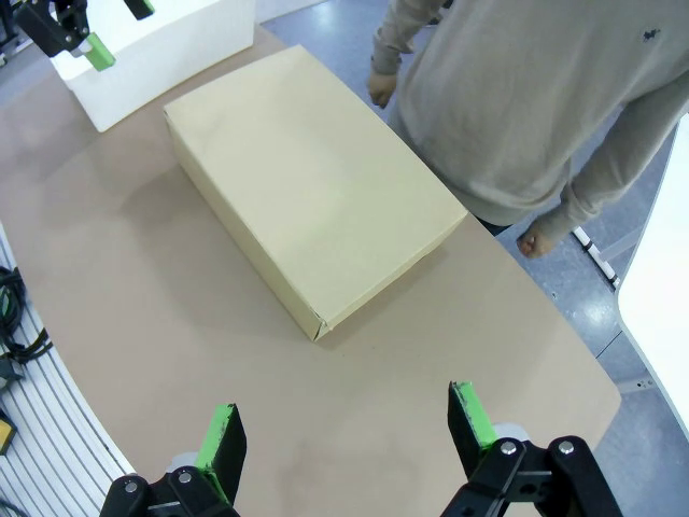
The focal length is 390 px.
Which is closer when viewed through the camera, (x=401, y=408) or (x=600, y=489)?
(x=600, y=489)

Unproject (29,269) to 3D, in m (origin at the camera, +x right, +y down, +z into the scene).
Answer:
(-0.467, 0.005, 0.449)

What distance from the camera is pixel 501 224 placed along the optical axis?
0.75m

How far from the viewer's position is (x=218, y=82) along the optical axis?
1.476ft

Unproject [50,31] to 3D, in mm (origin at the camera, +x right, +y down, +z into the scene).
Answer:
(-221, -176, 193)

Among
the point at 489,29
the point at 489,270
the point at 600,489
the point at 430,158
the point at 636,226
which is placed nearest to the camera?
the point at 600,489

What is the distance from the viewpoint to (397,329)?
504 mm

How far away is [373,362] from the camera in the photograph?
0.48 metres

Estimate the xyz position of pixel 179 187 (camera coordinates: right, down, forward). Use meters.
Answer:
(-0.239, -0.113, 0.527)

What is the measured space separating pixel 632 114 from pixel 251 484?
2.382 feet

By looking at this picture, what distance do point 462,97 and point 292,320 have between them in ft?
1.37

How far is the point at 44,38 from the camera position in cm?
19.6

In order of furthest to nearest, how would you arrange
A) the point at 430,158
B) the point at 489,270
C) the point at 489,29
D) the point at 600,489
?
the point at 430,158
the point at 489,270
the point at 489,29
the point at 600,489

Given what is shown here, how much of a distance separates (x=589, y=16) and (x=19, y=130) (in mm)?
923

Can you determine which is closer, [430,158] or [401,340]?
[401,340]

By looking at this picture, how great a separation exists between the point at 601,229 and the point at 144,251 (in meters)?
2.04

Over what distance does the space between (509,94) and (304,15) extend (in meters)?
2.20

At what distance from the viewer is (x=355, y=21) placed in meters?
2.19

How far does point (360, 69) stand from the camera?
2.00m

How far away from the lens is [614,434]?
53.53 inches

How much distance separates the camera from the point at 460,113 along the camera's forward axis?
57.3cm

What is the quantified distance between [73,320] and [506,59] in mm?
691

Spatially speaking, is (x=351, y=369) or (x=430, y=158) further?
(x=430, y=158)
